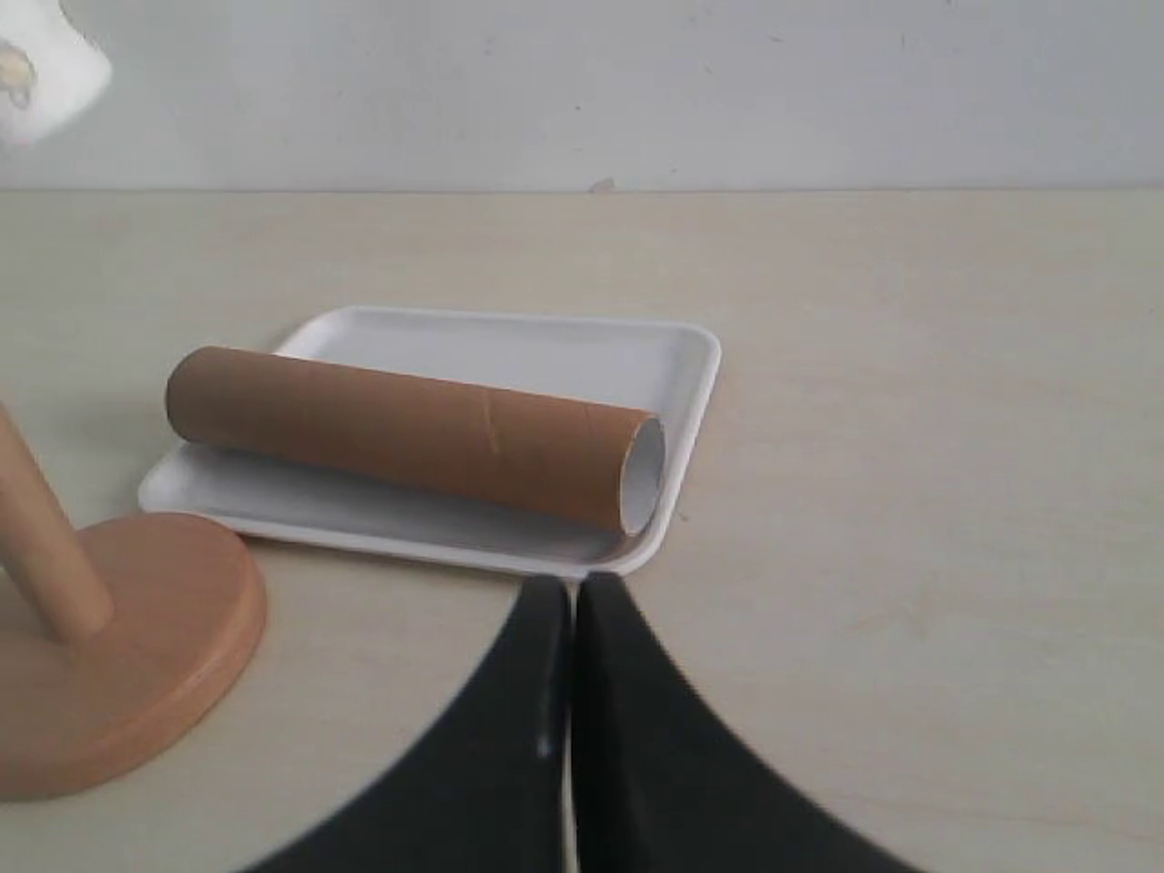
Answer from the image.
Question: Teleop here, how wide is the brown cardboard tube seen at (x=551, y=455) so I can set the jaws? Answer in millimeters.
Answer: About 49mm

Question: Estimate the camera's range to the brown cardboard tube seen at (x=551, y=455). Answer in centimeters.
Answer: About 36.1cm

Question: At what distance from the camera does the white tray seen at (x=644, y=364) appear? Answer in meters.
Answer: About 0.496m

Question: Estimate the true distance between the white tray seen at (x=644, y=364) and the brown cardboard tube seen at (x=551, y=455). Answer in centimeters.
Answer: About 15.0cm

